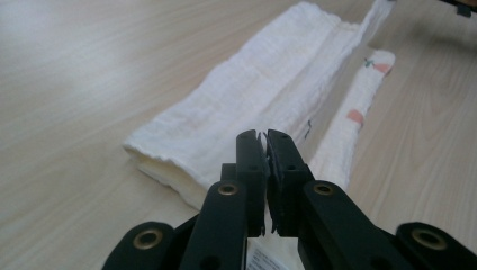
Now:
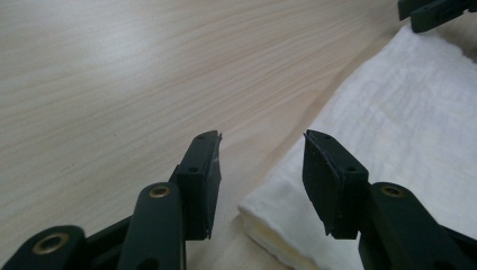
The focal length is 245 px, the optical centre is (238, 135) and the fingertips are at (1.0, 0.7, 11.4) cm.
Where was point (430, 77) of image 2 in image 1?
[309, 43]
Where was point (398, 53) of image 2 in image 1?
[279, 27]
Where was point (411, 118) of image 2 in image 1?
[285, 73]
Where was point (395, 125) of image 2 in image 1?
[268, 79]
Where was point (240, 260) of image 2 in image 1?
[132, 191]
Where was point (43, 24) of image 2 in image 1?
out of view
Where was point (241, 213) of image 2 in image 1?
[131, 155]
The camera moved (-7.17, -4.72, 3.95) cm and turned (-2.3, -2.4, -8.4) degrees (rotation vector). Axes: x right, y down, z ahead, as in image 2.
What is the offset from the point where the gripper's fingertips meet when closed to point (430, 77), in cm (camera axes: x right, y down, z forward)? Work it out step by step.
In image 1: (309, 43)
Lens distortion: small
Corrected for the turn = (309, 43) rotated by (2.3, 2.4, 8.4) degrees = (335, 43)
Shift in x = 335 - 430 = -95 px
Pixels from centre = 335 - 238 = 97 px
Depth = (focal length · move right - pixels from centre · move ahead) / shift = (245 · (-7.17) - 97 · 3.95) / (-95) = (-1756.65 - 383.15) / (-95) = -2139.8 / (-95) = 22.5 cm
Right of the camera ≈ 17.8 cm
Down from the camera ≈ -5.4 cm
Offset = (right, down, depth) - fingertips = (17.8, -5.4, 22.5) - (1.0, 0.7, 11.4) = (16.8, -6.1, 11.1) cm
Is that point where the fingertips would close? no
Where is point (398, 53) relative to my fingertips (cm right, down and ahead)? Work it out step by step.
In image 1: (279, 27)
Lens distortion: small
Corrected for the turn = (279, 27) rotated by (2.3, 2.4, 8.4) degrees = (307, 22)
Shift in x = 307 - 398 = -91 px
Pixels from centre = 307 - 238 = 69 px
Depth = (focal length · move right - pixels from centre · move ahead) / shift = (245 · (-7.17) - 69 · 3.95) / (-91) = (-1756.65 - 272.55) / (-91) = -2029.2 / (-91) = 22.3 cm
Right of the camera = (x - centre x) · depth / focal length = (398 - 238) · 22.3 / 245 = 14.6 cm
Down from the camera = (y - centre y) · depth / focal length = (53 - 135) · 22.3 / 245 = -7.5 cm
Offset = (right, down, depth) - fingertips = (14.6, -7.5, 22.3) - (1.0, 0.7, 11.4) = (13.6, -8.2, 10.9) cm
Is that point where the fingertips would close? no
